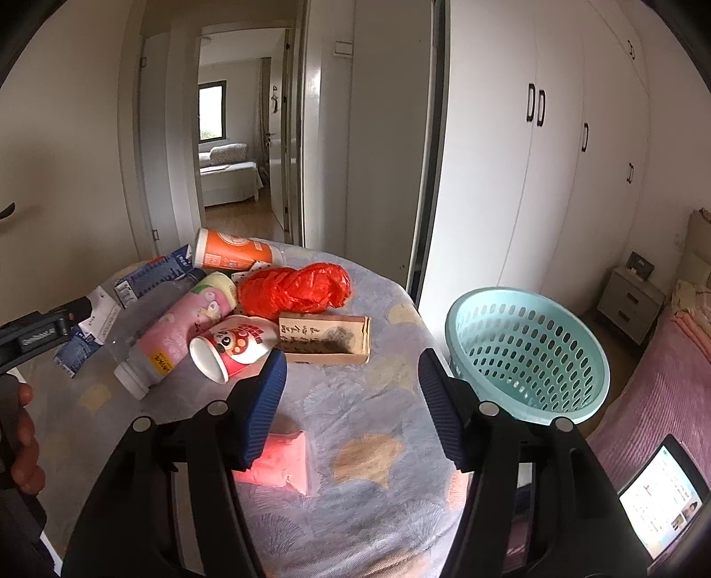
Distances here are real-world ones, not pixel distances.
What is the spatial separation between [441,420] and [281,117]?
267.1 centimetres

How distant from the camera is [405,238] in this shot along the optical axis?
0.742 m

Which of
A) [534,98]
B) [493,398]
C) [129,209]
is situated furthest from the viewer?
[129,209]

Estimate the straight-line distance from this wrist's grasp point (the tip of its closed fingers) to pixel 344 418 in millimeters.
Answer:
117

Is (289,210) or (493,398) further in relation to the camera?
(289,210)

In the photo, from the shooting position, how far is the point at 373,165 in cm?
85.7

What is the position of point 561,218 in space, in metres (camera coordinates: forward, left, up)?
(0.858, -0.843, 0.289)

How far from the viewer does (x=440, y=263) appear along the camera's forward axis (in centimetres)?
70.9

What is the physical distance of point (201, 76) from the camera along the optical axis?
321.0 cm

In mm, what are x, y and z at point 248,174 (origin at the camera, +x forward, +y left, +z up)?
(3354, 1478, 1595)

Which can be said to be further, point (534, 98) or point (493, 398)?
point (534, 98)

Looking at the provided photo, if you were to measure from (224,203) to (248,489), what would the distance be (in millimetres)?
4015

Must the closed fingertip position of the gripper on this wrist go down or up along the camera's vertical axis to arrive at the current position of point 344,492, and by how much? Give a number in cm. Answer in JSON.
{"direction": "down", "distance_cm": 11.4}

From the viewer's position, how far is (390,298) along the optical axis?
36.7cm

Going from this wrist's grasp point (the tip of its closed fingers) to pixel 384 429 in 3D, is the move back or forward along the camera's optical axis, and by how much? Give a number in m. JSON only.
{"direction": "forward", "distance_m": 0.081}

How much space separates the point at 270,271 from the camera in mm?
282

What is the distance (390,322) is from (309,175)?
35.75 inches

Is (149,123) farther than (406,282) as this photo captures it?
Yes

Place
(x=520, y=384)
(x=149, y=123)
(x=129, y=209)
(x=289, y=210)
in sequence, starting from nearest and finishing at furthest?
(x=520, y=384), (x=129, y=209), (x=149, y=123), (x=289, y=210)

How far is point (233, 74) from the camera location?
3.412m

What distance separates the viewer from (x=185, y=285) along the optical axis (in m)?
0.287

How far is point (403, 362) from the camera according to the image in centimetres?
27.4

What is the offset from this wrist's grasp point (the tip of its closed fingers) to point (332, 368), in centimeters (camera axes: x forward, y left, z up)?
(13.6, 2.3, -4.2)

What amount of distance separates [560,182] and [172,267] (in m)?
1.161

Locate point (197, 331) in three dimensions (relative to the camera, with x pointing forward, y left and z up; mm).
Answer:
(250, 164, -43)

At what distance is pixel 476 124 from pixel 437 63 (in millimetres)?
177

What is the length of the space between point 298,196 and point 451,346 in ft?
3.278
